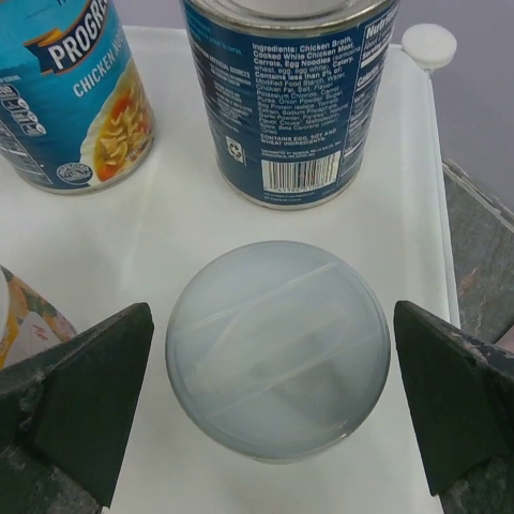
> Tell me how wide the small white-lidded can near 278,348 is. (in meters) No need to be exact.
Best guess: 0.07 m.
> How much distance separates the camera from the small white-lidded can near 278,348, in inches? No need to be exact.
I'd say 5 in.
